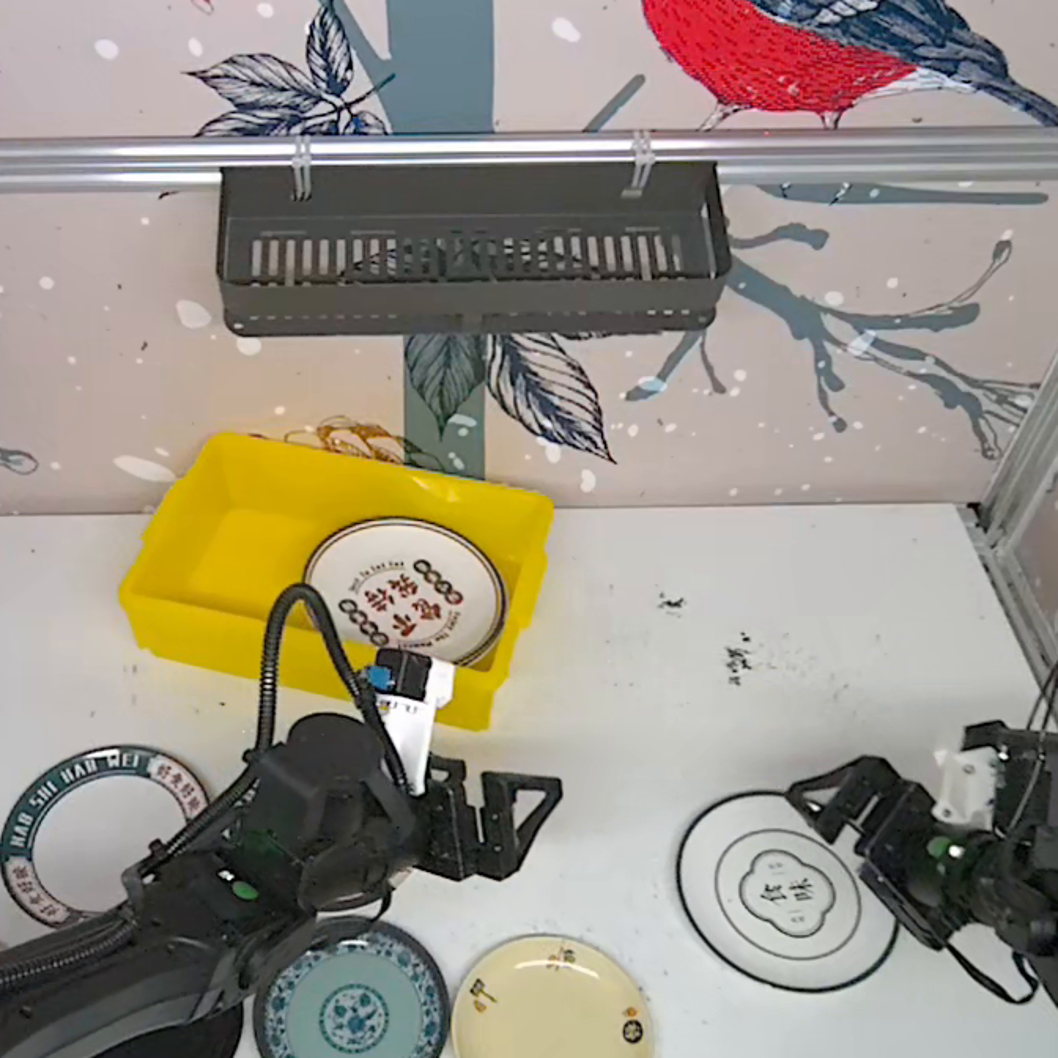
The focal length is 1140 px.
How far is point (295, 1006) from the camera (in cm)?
89.6
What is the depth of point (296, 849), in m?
0.647
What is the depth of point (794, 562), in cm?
122.5
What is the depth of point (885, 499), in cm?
127.7
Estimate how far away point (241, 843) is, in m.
0.674
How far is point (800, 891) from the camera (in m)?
0.956
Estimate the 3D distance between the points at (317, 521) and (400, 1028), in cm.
54.8
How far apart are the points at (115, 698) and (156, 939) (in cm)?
55.5
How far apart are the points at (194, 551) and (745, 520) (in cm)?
59.9
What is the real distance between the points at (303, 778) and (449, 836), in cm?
13.8
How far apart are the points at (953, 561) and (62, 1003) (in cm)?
105.9
